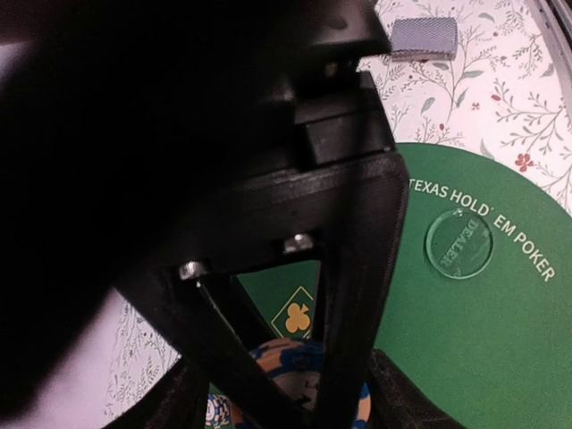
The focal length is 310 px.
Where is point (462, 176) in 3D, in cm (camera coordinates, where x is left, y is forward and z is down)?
(-16.5, 24.7, -3.1)

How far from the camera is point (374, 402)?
8.0cm

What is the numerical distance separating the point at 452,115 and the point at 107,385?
0.759 metres

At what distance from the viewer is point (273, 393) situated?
0.064 metres

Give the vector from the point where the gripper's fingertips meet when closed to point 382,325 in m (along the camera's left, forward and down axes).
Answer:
(-0.088, 0.154, 0.051)

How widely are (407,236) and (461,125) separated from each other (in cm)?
12.8

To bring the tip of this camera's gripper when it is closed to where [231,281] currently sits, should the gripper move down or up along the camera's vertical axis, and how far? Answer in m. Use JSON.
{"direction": "up", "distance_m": 0.027}

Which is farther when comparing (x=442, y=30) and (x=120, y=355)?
(x=120, y=355)

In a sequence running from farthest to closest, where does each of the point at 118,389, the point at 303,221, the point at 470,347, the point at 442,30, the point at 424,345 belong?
1. the point at 118,389
2. the point at 442,30
3. the point at 424,345
4. the point at 470,347
5. the point at 303,221

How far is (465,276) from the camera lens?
21.6cm

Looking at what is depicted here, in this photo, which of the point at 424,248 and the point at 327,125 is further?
the point at 424,248

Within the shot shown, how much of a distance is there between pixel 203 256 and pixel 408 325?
235 millimetres

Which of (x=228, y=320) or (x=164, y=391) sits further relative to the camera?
(x=228, y=320)

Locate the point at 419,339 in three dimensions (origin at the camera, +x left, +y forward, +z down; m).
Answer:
(-0.115, 0.224, 0.108)

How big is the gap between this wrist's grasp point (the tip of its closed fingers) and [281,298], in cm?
23.5

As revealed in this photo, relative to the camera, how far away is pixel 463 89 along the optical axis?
0.273 m

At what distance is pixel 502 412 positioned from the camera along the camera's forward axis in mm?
156

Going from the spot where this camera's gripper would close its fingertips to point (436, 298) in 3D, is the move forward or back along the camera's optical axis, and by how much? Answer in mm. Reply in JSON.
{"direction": "forward", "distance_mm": 134}

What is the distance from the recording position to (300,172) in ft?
0.174

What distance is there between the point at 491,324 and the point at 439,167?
0.152 meters

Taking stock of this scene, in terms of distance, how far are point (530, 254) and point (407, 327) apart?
12.2 cm

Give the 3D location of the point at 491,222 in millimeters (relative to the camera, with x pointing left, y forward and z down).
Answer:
(-177, 218, 11)

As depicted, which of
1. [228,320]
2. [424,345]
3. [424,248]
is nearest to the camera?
[228,320]

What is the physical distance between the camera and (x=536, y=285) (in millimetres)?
177

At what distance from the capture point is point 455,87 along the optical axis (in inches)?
11.03

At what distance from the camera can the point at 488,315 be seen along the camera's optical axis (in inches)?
7.68

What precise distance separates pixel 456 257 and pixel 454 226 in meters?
0.028
